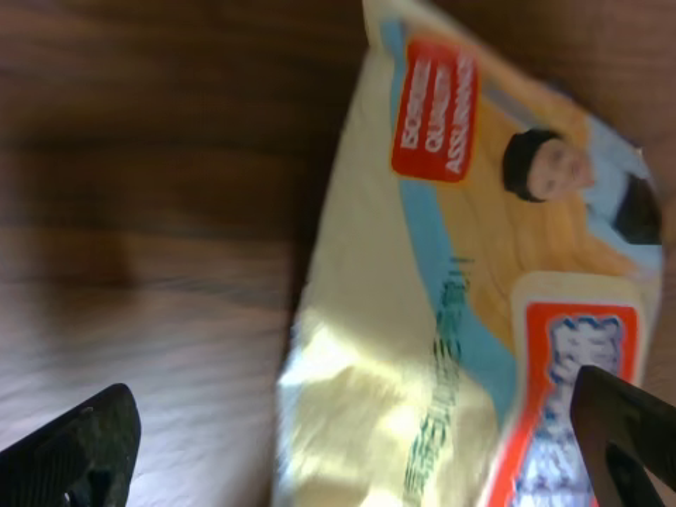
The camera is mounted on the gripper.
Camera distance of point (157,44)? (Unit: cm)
11.8 centimeters.
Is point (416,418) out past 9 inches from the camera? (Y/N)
N.
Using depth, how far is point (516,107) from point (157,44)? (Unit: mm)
111 millimeters.
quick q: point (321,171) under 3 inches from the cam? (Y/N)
N.
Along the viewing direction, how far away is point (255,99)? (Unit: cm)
13.0 centimeters.
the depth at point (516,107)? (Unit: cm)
15.0 centimeters.
